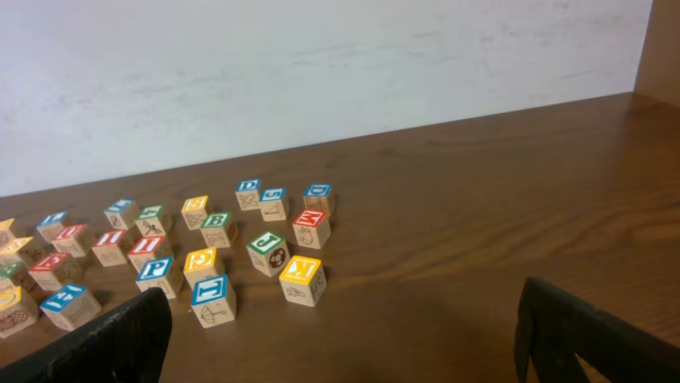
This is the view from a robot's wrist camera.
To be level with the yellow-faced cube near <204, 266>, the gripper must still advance 198 millimetres.
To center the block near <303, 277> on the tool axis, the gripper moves 30 millimetres to the left and 123 millimetres down.
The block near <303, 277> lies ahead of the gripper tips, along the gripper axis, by 170 millimetres.
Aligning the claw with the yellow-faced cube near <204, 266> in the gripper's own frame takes 129 millimetres to the left and 134 millimetres down.
